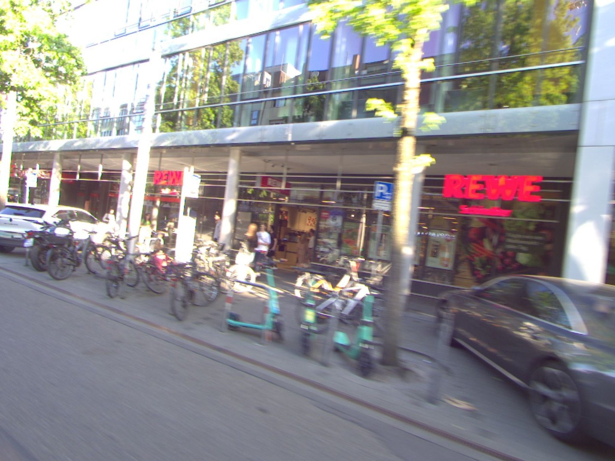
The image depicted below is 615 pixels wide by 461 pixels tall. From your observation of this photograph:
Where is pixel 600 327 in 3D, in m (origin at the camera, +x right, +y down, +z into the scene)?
(2.81, 0.90, 3.47)

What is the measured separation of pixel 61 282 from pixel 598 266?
1102 cm

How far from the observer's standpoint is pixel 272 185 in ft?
45.5

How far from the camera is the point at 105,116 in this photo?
17437mm

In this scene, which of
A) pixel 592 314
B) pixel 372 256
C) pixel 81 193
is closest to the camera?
pixel 592 314

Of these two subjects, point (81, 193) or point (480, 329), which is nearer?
point (480, 329)

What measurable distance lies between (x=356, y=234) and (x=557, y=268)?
630 cm

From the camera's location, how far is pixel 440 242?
1193 centimetres

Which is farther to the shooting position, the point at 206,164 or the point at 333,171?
the point at 206,164

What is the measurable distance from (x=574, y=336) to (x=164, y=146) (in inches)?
553

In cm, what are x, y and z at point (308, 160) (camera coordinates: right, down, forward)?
(6, -221, 1254)

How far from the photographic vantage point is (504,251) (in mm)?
10882

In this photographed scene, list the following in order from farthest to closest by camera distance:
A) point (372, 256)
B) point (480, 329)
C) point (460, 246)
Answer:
1. point (372, 256)
2. point (460, 246)
3. point (480, 329)

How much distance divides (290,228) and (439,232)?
15.7m

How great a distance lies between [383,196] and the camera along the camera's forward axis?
30.0ft

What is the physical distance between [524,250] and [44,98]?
16.3m

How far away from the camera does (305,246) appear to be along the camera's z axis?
48.5 ft

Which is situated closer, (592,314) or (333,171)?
(592,314)

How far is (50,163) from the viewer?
23220 millimetres

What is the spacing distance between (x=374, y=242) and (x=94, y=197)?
2125cm

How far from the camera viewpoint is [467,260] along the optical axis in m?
11.4

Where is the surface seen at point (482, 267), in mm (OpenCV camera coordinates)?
(5292, 1086, 11180)

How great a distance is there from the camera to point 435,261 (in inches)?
472
